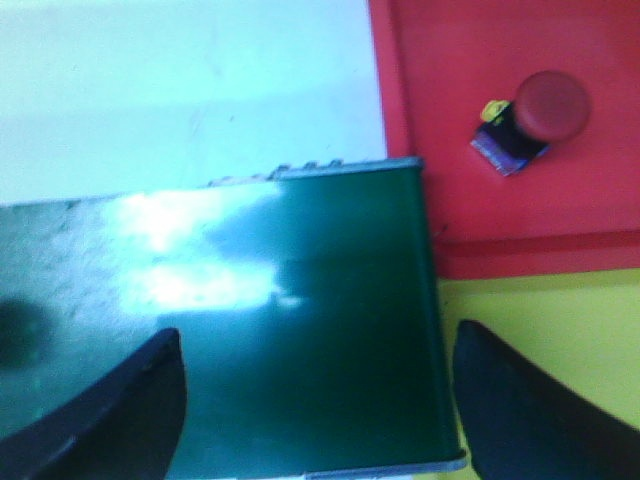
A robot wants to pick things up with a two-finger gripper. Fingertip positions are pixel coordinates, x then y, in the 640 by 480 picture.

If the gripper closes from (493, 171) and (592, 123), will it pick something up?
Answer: Yes

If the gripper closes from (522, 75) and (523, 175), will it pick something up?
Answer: Yes

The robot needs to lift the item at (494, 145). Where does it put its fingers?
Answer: [[492, 85], [564, 167]]

